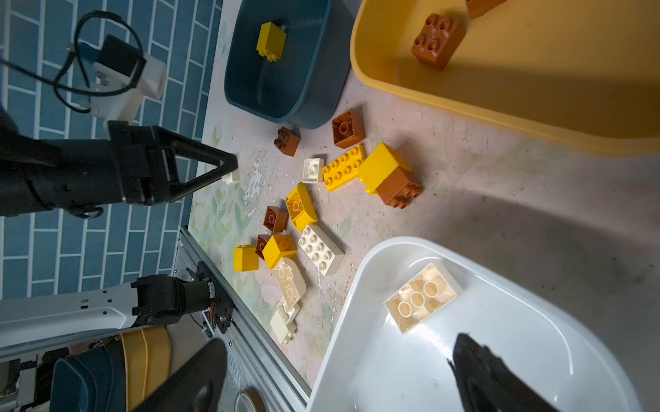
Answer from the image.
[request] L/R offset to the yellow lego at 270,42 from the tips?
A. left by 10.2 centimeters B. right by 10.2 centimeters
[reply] A
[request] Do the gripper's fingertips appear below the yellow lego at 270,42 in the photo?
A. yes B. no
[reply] A
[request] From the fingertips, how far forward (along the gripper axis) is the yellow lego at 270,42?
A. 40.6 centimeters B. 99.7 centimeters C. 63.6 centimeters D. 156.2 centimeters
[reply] A
